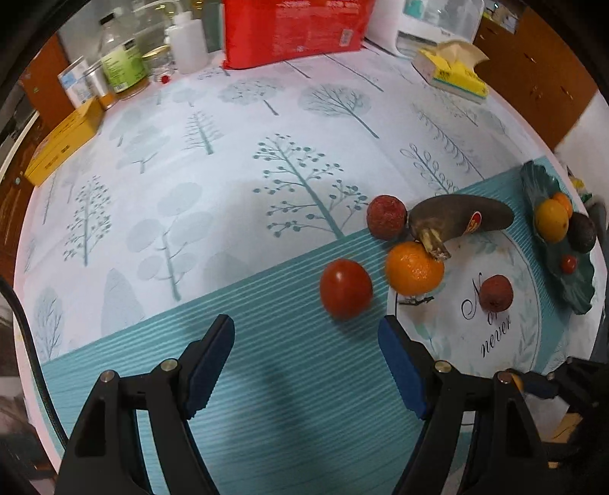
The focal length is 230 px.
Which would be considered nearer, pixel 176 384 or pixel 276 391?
pixel 176 384

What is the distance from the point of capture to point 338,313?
133 millimetres

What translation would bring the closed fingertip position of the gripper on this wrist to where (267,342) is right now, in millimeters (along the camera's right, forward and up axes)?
(-23, 12, -19)

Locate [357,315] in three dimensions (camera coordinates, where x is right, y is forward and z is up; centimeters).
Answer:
(3.3, 13.8, -3.5)

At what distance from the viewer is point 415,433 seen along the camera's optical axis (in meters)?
0.118

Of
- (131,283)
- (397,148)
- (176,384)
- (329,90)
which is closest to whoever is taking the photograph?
(176,384)

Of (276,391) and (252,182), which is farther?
(252,182)

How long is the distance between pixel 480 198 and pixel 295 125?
193 mm

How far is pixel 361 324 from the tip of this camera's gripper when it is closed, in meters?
0.043

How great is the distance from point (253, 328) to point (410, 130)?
0.864ft

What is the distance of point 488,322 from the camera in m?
0.148

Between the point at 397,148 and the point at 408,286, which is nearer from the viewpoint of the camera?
the point at 408,286

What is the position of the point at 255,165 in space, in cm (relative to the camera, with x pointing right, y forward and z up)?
(-4.2, 19.3, 8.2)

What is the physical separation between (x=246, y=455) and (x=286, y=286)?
125mm

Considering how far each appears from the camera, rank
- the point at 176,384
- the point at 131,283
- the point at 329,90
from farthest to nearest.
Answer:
the point at 329,90 > the point at 131,283 > the point at 176,384

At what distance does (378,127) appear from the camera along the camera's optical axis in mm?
221

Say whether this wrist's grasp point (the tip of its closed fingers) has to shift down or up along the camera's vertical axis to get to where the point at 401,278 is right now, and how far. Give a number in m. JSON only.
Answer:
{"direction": "up", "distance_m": 0.022}

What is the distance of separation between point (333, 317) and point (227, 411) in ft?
0.316

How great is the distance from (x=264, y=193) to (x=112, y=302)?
0.159 metres

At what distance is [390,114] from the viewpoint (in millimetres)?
234

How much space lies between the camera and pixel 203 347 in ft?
0.274

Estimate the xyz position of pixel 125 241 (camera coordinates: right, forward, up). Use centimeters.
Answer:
(-15.8, 16.3, 1.5)

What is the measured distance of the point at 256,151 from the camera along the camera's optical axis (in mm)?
199

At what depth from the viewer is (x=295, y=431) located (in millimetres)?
121

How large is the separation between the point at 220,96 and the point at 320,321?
296 mm

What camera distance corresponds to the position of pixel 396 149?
0.686ft

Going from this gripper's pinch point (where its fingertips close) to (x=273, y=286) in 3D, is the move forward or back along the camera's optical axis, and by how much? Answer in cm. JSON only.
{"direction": "forward", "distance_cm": 2.5}
